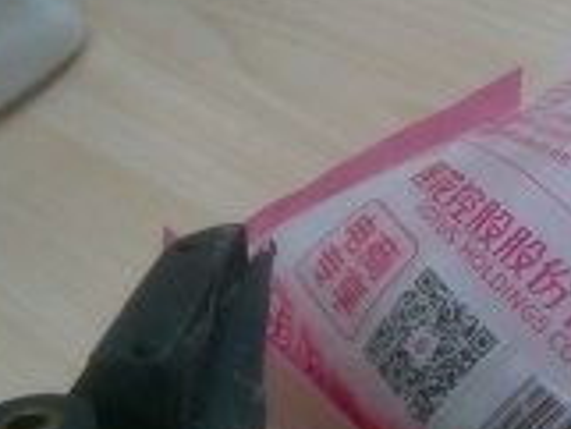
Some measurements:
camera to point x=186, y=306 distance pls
7.9 centimeters.

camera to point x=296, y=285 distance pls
16.5 centimeters.

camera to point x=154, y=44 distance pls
27.7 centimeters.

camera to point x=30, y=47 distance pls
25.8 centimeters.

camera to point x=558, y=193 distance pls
13.2 centimeters.

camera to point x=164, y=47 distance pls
27.5 centimeters.

